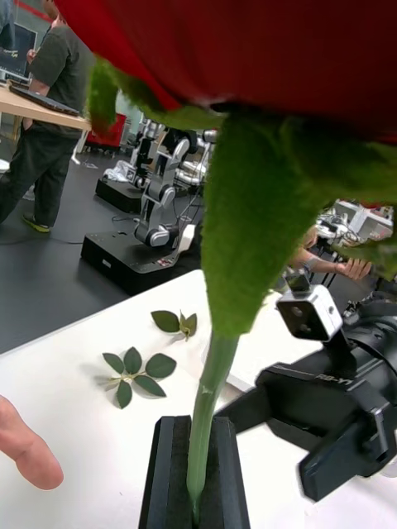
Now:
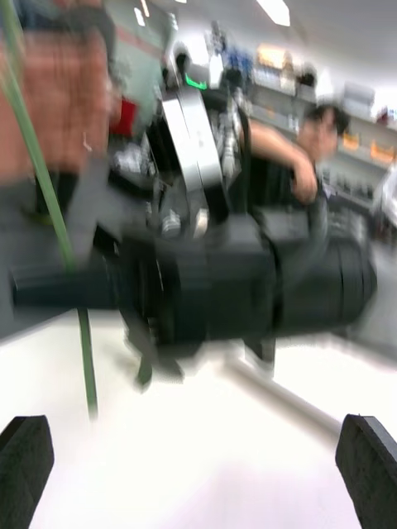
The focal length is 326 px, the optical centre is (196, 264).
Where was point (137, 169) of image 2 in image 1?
[125, 178]
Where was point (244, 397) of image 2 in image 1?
hidden
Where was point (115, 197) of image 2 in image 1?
[103, 208]
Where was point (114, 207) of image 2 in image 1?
[102, 218]
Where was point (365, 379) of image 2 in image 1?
hidden
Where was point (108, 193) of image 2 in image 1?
[96, 204]
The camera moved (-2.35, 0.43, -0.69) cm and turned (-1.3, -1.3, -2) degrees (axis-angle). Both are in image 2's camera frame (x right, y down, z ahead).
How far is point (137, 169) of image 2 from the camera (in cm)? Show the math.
Same point in image 1: (125, 178)
Lens distortion: small
Without the rotation = (125, 178) rotated by (1.3, 1.3, 2) degrees = (135, 168)
Parallax in x = 135 - 137 = -2 px, too small to triangulate
Depth by eye ~ 427.5 cm
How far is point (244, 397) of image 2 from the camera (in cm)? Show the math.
Same point in image 1: hidden, so can't triangulate
Depth by eye ~ 55.7 cm
